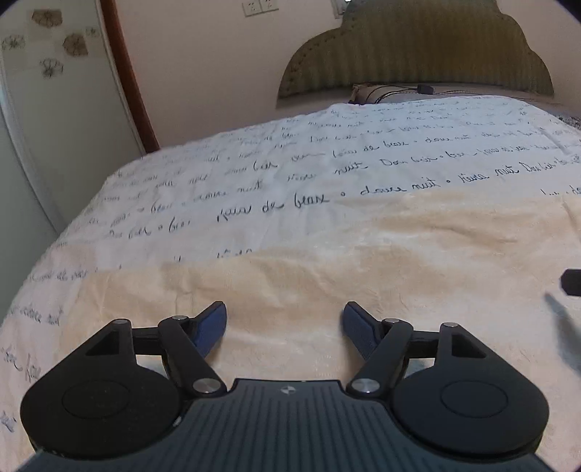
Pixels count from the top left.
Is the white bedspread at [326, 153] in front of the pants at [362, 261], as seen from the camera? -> No.
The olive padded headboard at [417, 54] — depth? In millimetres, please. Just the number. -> 1111
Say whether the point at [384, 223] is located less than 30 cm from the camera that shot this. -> Yes.
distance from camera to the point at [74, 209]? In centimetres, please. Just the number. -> 87.7
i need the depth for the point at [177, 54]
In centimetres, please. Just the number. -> 119.4
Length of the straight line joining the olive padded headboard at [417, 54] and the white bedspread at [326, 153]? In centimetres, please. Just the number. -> 134.7
